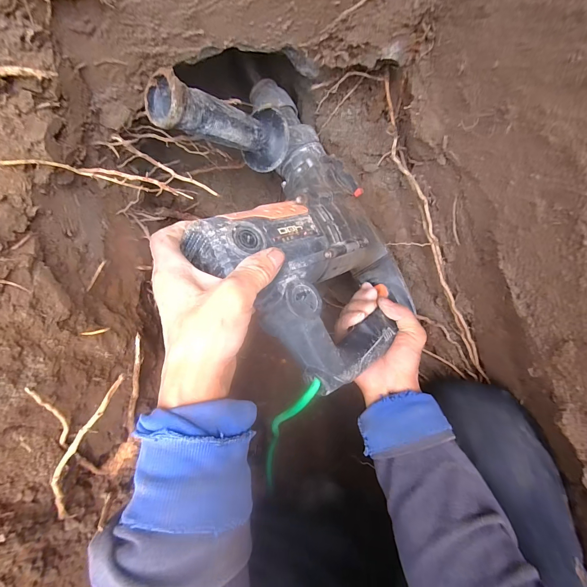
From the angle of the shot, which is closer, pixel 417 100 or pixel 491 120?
pixel 491 120

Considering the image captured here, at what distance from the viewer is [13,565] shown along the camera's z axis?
184 millimetres

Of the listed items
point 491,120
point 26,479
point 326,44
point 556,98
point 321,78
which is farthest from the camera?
point 321,78

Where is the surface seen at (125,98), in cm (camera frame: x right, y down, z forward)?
(-14.1, -16.4, 24.3)

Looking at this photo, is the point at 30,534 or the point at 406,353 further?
the point at 406,353

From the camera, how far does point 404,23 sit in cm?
24.1

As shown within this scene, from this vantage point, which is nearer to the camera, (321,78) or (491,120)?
(491,120)

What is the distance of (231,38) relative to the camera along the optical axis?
227 millimetres

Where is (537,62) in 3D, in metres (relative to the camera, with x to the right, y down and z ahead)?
(0.147, -0.139, 0.174)

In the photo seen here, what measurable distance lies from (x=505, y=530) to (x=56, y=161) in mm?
452

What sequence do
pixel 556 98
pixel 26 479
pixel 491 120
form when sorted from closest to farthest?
pixel 556 98, pixel 26 479, pixel 491 120

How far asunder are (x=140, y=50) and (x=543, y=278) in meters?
0.35

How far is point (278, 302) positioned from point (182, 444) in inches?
5.01

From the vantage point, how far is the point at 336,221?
0.30 m

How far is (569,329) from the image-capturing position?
0.22 metres

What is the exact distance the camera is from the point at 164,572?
0.445 ft

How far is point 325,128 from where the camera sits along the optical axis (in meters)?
0.40

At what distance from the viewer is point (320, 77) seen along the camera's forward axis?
33.6 cm

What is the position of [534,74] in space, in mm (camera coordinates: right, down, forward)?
(149, -135, 178)

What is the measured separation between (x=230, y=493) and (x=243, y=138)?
29.1 cm

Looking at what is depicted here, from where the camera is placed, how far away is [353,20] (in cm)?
24.8

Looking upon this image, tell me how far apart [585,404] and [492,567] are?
14.3 cm

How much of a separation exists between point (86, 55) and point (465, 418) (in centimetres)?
44.0
